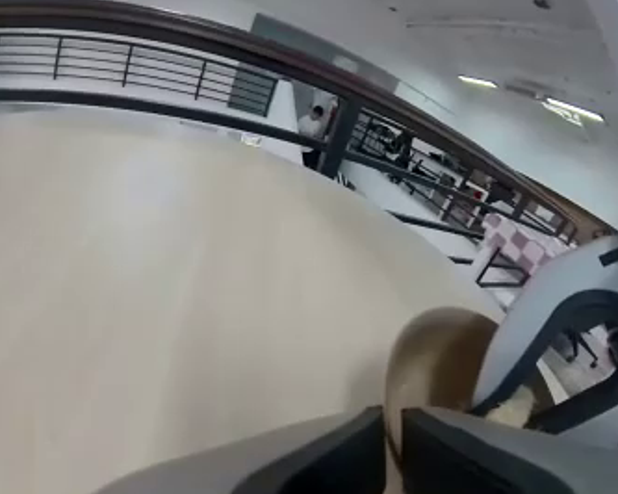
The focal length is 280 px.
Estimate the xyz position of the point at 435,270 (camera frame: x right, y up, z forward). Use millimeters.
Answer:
(169, -30, 349)

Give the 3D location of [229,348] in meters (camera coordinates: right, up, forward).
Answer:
(-0.051, -0.061, 0.170)

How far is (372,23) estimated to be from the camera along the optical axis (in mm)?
4408

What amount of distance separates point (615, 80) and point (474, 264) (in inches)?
161.72

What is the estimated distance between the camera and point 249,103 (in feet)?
16.932

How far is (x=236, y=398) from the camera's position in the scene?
0.143m

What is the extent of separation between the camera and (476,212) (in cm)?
319.9

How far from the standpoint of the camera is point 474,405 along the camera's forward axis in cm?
9.9

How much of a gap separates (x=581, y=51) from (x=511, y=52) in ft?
4.239

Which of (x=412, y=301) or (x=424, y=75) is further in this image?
(x=424, y=75)

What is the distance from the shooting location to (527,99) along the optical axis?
3.994 meters

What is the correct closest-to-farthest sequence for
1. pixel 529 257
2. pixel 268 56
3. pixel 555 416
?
pixel 555 416 < pixel 268 56 < pixel 529 257

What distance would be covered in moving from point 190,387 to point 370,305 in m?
0.159

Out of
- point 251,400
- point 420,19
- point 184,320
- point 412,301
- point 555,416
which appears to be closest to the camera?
point 555,416

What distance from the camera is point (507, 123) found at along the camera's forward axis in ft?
14.523

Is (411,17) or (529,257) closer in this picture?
(529,257)

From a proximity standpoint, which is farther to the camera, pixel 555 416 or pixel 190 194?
pixel 190 194

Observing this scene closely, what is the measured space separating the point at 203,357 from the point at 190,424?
41 mm

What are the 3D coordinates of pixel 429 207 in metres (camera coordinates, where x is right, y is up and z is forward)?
(1.613, 0.576, 3.554)

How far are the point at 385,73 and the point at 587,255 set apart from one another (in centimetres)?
639.1

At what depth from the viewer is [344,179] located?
16.680ft

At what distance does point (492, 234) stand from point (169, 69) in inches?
217.79

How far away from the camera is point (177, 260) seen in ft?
0.738
